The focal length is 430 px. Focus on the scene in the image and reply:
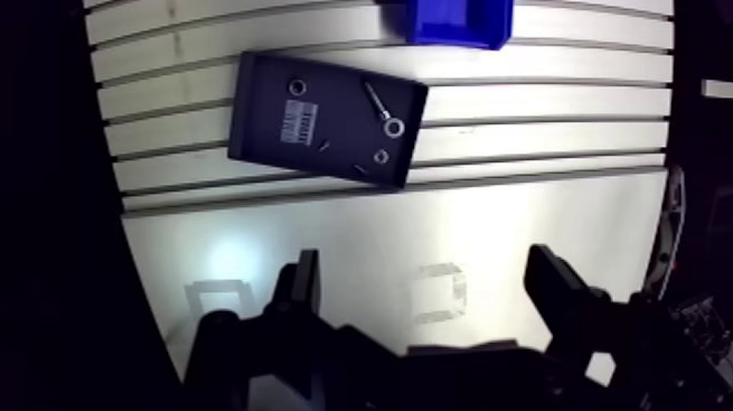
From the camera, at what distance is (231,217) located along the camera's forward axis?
20.50 inches

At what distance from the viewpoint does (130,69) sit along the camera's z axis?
44.9cm

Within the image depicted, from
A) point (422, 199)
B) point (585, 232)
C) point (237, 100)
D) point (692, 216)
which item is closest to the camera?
point (237, 100)

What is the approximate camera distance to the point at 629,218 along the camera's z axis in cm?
56.6

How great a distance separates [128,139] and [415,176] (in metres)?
0.370

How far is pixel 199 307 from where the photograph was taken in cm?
56.9

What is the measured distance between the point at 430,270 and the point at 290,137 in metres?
0.254

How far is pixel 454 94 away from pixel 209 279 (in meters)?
0.399

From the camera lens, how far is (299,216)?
20.75 inches

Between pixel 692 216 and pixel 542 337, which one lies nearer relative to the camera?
pixel 542 337

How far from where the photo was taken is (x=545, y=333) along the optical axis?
631 millimetres

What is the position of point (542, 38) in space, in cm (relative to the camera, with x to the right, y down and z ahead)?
(22.1, -20.8, 47.6)

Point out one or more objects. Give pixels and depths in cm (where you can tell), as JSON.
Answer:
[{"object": "short dark screw", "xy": [323, 145], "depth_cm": 49.7}, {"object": "blue bin", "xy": [459, 18], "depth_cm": 45.7}, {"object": "pale barcode label", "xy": [295, 120], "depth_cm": 48.7}, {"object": "small nut", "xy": [295, 87], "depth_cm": 47.0}, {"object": "bright ring washer", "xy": [394, 129]}, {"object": "slotted aluminium table", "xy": [527, 139], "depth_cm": 52.2}]

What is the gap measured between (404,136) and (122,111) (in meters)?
0.354

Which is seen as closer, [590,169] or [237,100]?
[237,100]

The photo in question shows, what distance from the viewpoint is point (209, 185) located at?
0.520 meters

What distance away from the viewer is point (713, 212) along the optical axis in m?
1.725

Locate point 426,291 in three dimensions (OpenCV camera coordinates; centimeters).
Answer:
(8.4, 11.9, 58.3)
